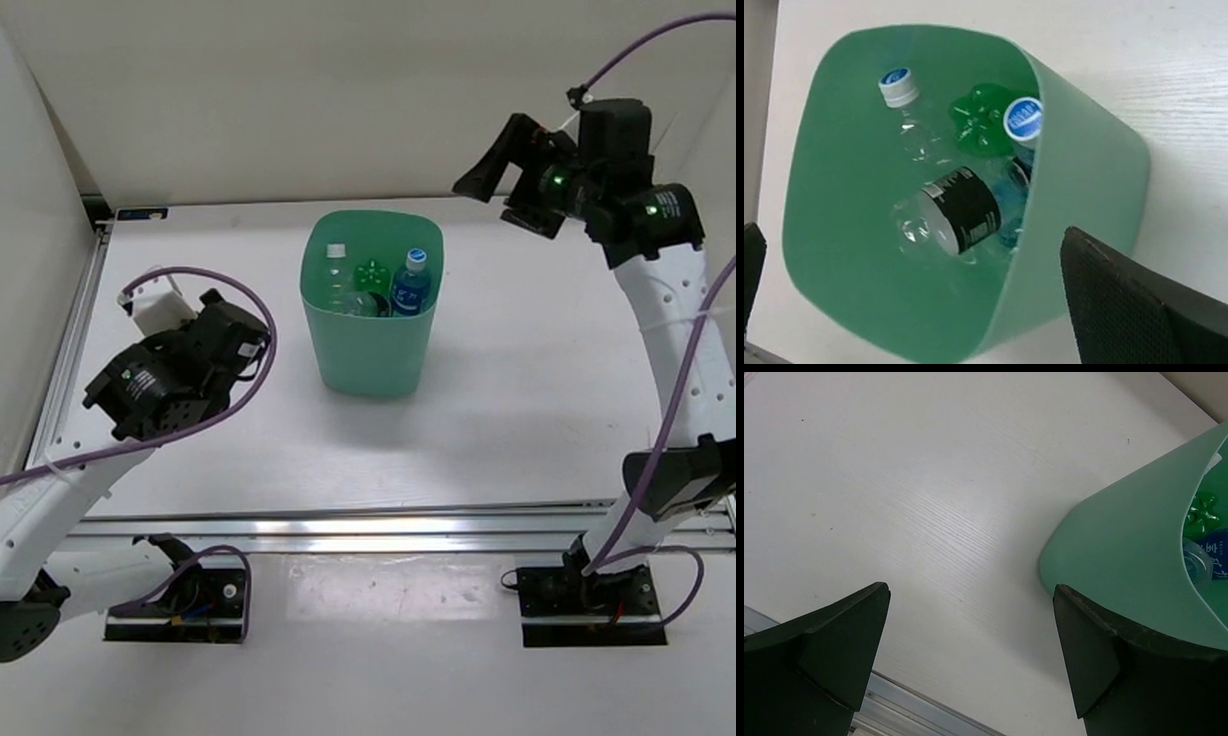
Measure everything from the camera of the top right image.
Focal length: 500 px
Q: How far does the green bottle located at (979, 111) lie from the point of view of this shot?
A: About 39.8 centimetres
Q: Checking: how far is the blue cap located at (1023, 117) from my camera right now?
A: About 32.9 centimetres
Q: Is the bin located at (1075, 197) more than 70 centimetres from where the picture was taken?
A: No
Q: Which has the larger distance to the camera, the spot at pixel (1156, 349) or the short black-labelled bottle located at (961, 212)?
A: The short black-labelled bottle located at (961, 212)
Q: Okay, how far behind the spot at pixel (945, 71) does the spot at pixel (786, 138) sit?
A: About 41.2 centimetres
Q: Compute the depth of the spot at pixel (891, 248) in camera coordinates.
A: About 43.6 centimetres
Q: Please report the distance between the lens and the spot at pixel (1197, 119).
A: About 47.0 centimetres
